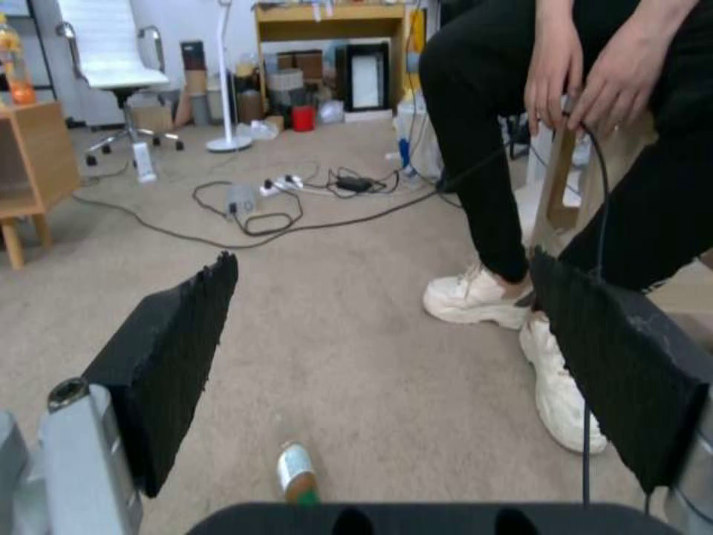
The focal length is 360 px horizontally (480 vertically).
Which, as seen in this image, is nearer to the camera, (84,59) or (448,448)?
(448,448)

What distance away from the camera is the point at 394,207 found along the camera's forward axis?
61.10 inches

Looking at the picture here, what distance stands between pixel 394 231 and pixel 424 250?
17.0 centimetres

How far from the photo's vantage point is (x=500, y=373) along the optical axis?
747 mm

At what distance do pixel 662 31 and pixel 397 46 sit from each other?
3270 millimetres

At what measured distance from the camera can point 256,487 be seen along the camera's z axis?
0.576 m

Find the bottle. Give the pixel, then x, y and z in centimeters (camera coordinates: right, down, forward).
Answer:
(298,471), at (-8.7, 22.7, 52.9)

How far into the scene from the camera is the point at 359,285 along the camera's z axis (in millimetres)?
1052

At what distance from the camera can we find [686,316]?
76.5cm

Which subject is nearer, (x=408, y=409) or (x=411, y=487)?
(x=411, y=487)

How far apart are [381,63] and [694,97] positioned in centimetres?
314.3

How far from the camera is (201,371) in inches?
3.97

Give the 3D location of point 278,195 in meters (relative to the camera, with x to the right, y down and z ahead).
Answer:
(-0.381, -0.252, 1.741)

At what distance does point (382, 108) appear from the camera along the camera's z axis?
3442 mm

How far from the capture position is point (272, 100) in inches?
128.60

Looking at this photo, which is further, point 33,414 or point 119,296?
point 119,296

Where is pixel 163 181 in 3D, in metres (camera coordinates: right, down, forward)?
(-1.073, -0.345, 2.002)

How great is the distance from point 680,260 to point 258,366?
2.478 feet
